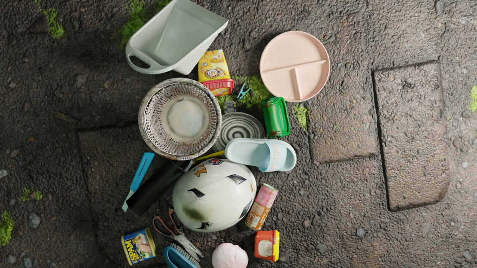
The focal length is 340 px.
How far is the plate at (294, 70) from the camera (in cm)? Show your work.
Edges: (294, 30), (294, 102)
True span parallel to the image plane ≈ 23.3 cm
Span in pixels = 102 - 30 = 72 px
Distance = focal length * true span / span in pixels = 340 * 23.3 / 72 = 110.0 cm
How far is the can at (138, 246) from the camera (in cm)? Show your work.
Edges: (133, 230), (143, 260)
True span parallel to the image plane ≈ 10.2 cm
Span in pixels = sqrt((143 - 133)^2 + (260 - 230)^2) = 32 px
Distance = focal length * true span / span in pixels = 340 * 10.2 / 32 = 108.4 cm
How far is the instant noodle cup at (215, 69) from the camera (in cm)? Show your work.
Edges: (215, 49), (215, 96)
True span parallel to the image plane ≈ 14.5 cm
Span in pixels = 96 - 49 = 47 px
Distance = focal length * true span / span in pixels = 340 * 14.5 / 47 = 104.9 cm
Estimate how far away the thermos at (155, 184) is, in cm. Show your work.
Edges: (135, 213), (192, 159)
True span parallel to the image plane ≈ 24.4 cm
Span in pixels = sqrt((192 - 135)^2 + (213 - 159)^2) = 79 px
Distance = focal length * true span / span in pixels = 340 * 24.4 / 79 = 105.0 cm
